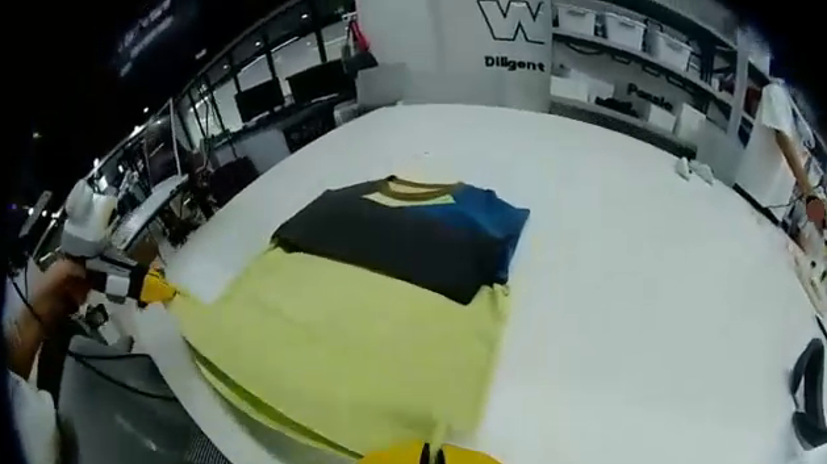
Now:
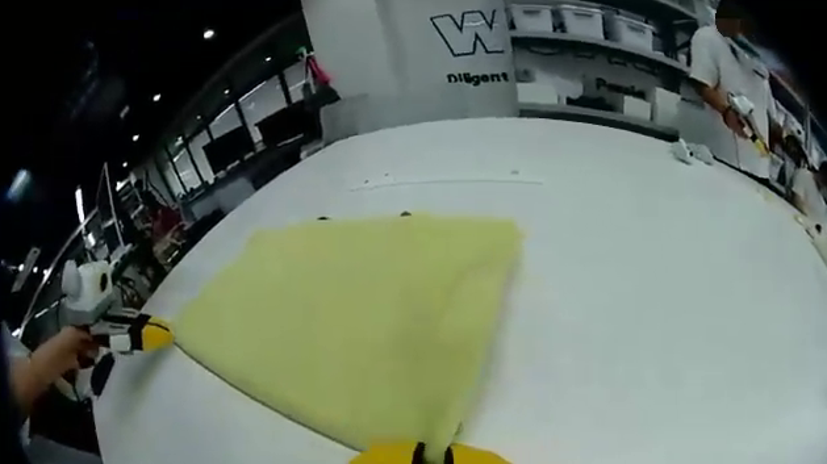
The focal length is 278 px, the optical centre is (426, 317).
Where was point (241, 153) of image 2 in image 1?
[271, 105]
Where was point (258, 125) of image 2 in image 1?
[289, 79]
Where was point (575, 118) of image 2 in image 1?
[601, 122]
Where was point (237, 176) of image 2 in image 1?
[266, 127]
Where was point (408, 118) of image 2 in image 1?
[448, 98]
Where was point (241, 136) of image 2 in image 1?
[272, 89]
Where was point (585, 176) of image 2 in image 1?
[590, 177]
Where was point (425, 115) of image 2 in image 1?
[464, 97]
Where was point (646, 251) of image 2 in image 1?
[617, 232]
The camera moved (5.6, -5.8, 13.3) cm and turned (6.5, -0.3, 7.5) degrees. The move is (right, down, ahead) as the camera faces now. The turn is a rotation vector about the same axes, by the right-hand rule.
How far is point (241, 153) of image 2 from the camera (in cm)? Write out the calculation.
In image 1: (271, 105)
Lens distortion: too large to triangulate
Estimated depth: about 200.8 cm
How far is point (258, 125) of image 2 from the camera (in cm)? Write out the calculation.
In image 1: (289, 79)
Lens distortion: too large to triangulate
Estimated depth: about 252.2 cm
